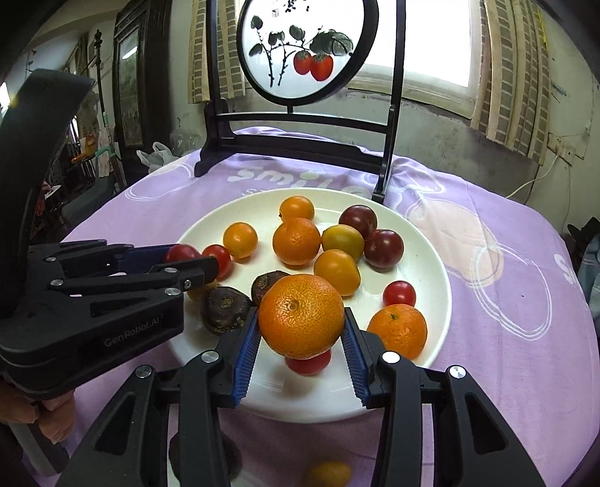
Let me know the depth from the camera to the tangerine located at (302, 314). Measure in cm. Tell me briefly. It's about 9.9 centimeters away.
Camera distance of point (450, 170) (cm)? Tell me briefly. That's 77.6 centimeters.
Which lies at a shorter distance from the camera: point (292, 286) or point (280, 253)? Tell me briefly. Point (292, 286) is in front.
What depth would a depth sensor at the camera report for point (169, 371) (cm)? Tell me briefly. 7.0 centimeters.
